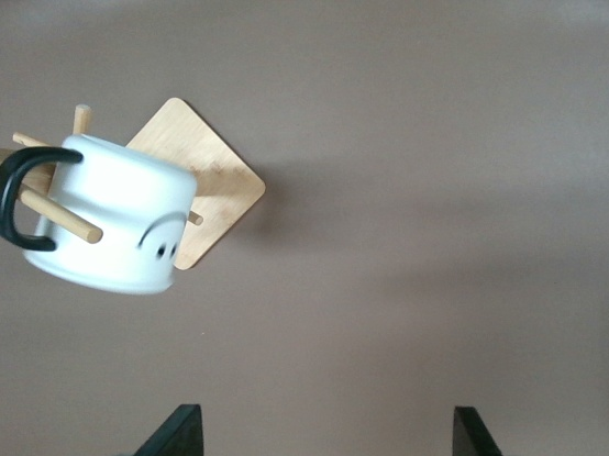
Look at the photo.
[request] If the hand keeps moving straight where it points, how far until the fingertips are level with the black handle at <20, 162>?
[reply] 8.8 centimeters
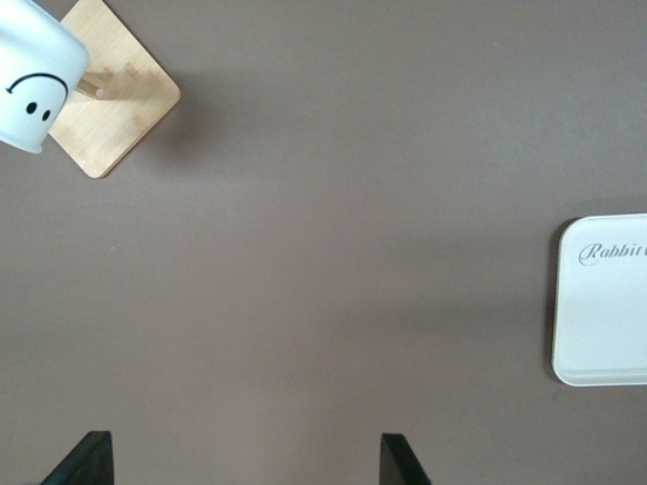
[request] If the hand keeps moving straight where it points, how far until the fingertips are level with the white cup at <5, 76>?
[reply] 14.7 centimeters
